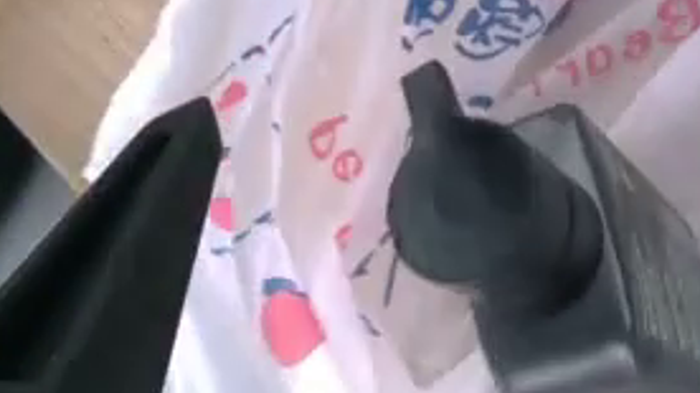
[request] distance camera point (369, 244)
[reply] about 290 millimeters
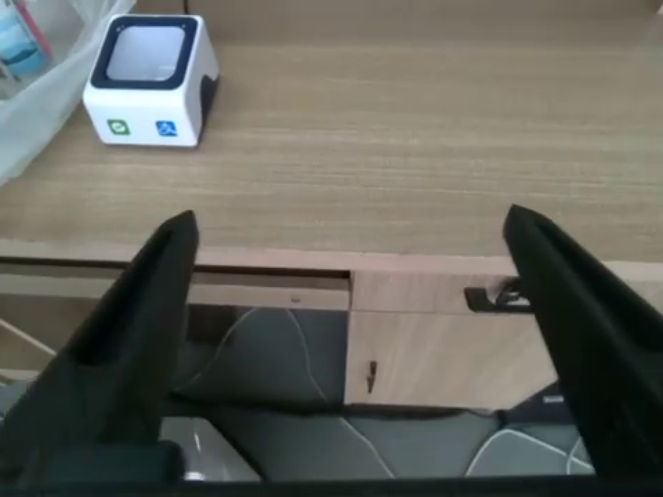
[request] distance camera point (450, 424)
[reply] about 1019 millimeters
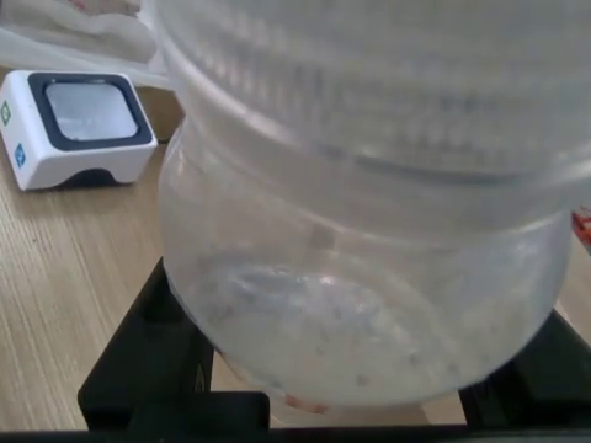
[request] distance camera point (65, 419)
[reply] about 300 millimeters
